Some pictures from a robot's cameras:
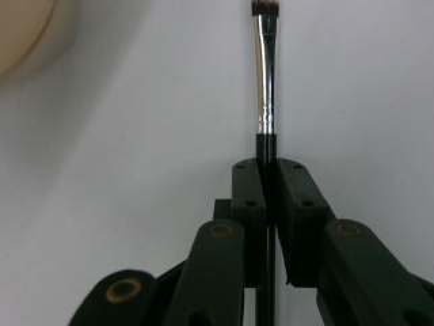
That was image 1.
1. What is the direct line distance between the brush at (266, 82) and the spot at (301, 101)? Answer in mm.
Approx. 14 millimetres
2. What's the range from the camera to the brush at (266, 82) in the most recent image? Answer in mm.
Approx. 105 millimetres
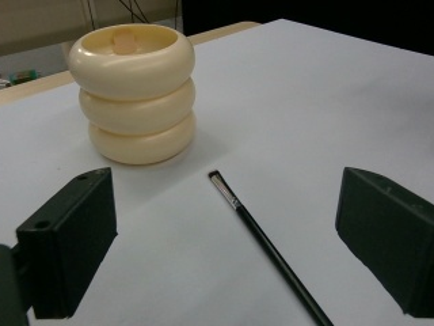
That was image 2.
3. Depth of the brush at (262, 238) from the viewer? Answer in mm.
Approx. 207 millimetres
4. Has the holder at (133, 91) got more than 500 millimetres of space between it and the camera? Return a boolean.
False
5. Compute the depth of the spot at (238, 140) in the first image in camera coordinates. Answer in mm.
Approx. 108 millimetres
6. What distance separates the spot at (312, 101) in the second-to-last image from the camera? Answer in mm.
Approx. 104 millimetres
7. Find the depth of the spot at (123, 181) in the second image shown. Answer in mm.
Approx. 248 millimetres
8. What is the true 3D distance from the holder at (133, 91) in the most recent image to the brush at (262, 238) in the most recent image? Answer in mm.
Approx. 141 millimetres
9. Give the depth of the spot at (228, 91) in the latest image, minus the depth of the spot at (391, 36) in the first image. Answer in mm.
286 millimetres
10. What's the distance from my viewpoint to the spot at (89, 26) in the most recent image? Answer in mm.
Approx. 1523 millimetres
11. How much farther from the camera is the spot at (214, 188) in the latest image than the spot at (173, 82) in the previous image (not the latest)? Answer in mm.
139 millimetres
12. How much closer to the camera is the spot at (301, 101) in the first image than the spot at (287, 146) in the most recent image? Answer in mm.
194 millimetres
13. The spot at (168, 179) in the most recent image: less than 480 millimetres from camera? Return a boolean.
True
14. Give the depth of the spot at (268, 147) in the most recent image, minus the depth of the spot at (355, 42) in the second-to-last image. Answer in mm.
195 millimetres
